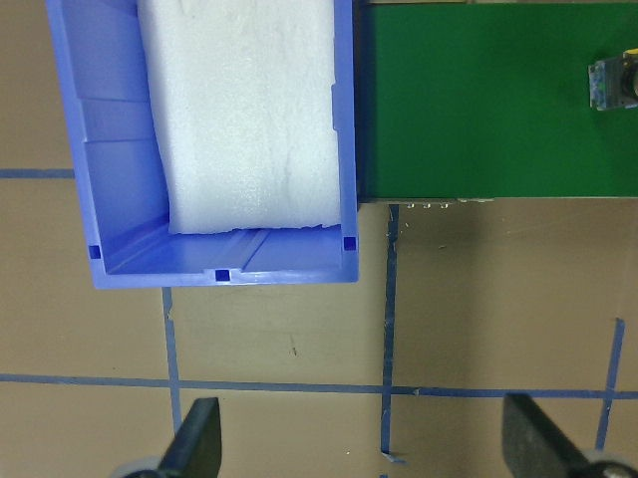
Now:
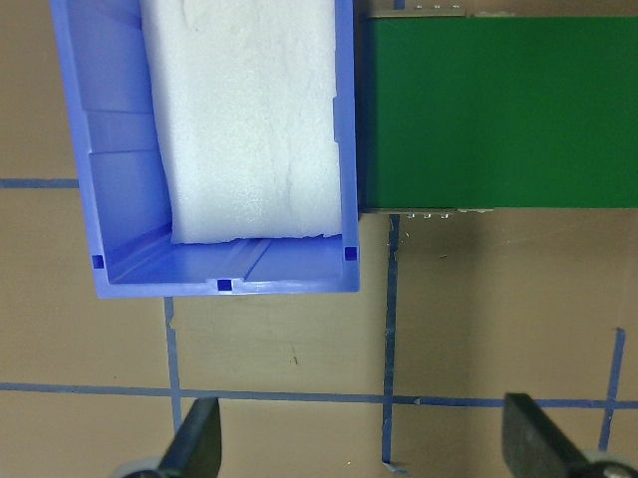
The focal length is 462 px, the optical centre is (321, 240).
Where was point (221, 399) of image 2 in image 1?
[221, 392]
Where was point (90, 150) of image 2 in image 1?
[85, 139]
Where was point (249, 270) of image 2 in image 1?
[247, 260]
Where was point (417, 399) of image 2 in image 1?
[416, 390]
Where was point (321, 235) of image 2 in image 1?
[320, 225]
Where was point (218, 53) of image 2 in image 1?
[215, 40]
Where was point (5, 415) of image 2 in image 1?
[4, 406]
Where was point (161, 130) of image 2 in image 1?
[158, 119]
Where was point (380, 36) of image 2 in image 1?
[379, 22]
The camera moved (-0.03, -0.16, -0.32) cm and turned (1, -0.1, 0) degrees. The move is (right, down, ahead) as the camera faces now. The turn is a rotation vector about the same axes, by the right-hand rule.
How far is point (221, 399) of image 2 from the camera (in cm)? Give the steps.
Match in image 1: (221, 392)
Lens distortion: small
With the camera's turn undone = (221, 392) rotated by (-1, 0.1, 0) degrees = (221, 401)
Disparity in y = 401 - 399 = 2 px, too small to triangulate
Estimated depth ≈ 52.0 cm
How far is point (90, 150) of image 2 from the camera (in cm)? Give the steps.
Match in image 1: (85, 139)
Lens distortion: small
With the camera's turn undone = (85, 139) rotated by (-1, 0.1, 0) degrees = (87, 148)
Disparity in x = 87 - 90 = -3 px, too small to triangulate
Estimated depth ≈ 32.8 cm
